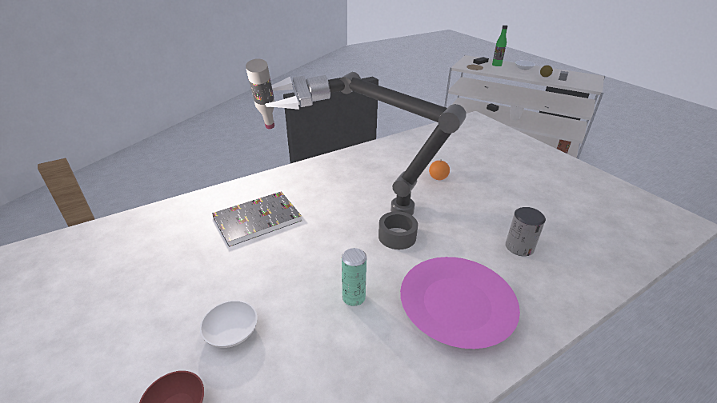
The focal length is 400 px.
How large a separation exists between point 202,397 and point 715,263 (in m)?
2.633

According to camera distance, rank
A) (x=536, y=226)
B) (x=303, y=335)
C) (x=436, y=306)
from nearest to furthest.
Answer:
(x=303, y=335)
(x=436, y=306)
(x=536, y=226)

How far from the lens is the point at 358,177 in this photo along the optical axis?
4.388ft

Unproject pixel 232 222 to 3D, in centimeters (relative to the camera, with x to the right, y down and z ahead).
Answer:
(-34.7, 5.8, 110.5)

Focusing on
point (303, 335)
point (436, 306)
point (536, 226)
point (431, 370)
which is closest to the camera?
point (431, 370)

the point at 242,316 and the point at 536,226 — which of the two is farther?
the point at 536,226

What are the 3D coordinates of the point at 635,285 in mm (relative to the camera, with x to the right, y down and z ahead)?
(662, 202, 958)

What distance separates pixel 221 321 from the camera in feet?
2.805

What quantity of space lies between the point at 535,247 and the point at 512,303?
215 millimetres

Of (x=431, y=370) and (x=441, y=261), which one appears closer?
(x=431, y=370)

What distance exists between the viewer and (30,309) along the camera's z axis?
880mm

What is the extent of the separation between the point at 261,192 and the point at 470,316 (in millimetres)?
725

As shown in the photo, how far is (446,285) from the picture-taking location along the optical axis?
0.947 metres

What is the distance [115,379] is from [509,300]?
2.667 feet

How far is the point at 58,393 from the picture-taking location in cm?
72.9

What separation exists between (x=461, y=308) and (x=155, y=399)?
0.625 meters

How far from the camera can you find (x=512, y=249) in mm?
1035

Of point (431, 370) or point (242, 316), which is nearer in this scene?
point (431, 370)

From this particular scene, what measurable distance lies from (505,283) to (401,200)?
35.9cm

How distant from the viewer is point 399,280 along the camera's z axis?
963 millimetres

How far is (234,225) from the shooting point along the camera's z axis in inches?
43.05

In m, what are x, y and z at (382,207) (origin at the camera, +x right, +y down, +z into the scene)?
(0.073, 0.018, 1.201)

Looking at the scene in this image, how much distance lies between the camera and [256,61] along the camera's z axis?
1.115 meters
